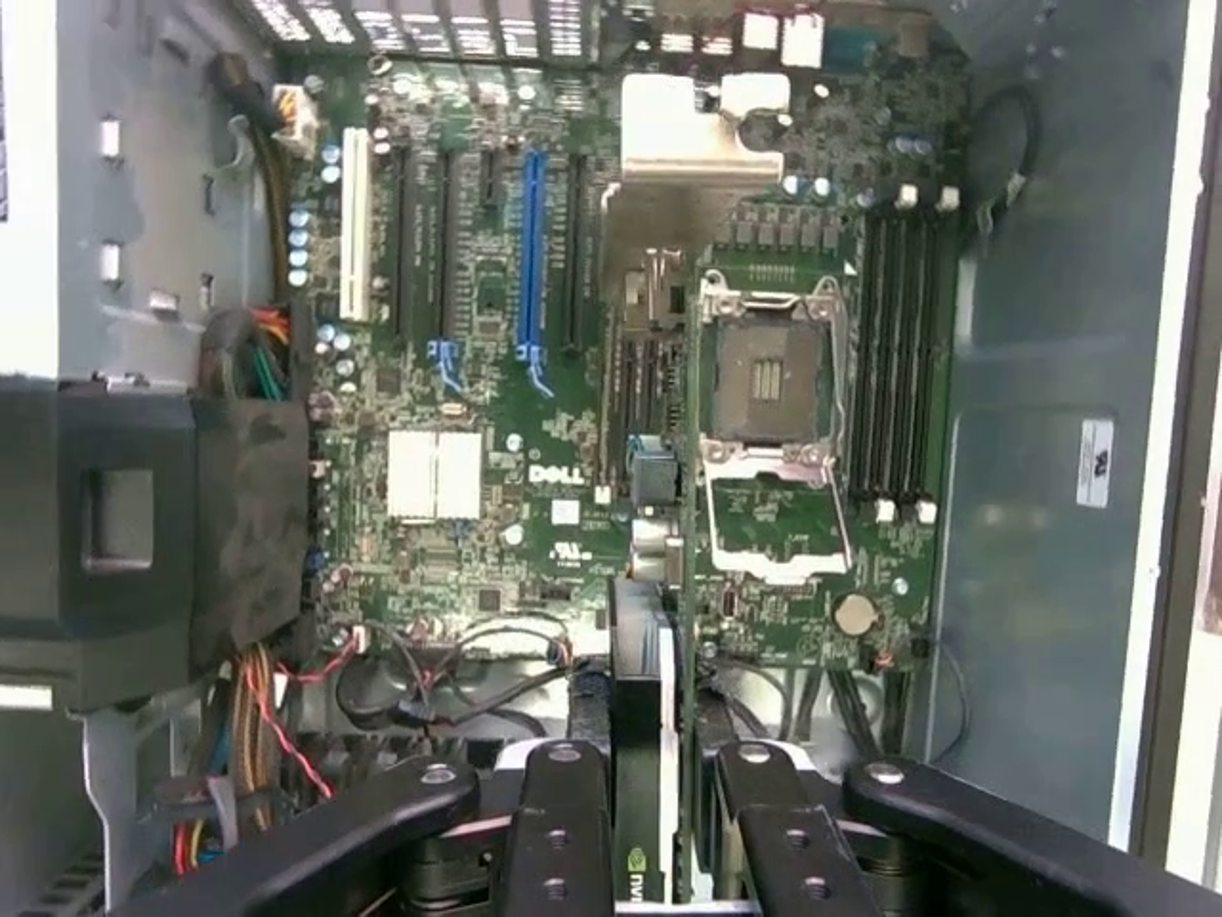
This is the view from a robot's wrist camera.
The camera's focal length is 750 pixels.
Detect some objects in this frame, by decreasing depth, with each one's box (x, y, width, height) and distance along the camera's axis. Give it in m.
- black memory slot: [867, 216, 36, 279], 0.368 m
- black memory slot: [850, 216, 34, 283], 0.367 m
- green computer motherboard: [290, 29, 678, 636], 0.364 m
- black memory slot: [895, 216, 39, 283], 0.364 m
- black memory slot: [907, 218, 48, 279], 0.362 m
- black memory slot: [640, 340, 23, 94], 0.362 m
- black memory slot: [628, 340, 19, 96], 0.362 m
- black memory slot: [559, 155, 29, 198], 0.358 m
- black memory slot: [433, 151, 29, 189], 0.355 m
- black memory slot: [390, 147, 28, 195], 0.354 m
- blue expansion slot: [516, 149, 38, 248], 0.349 m

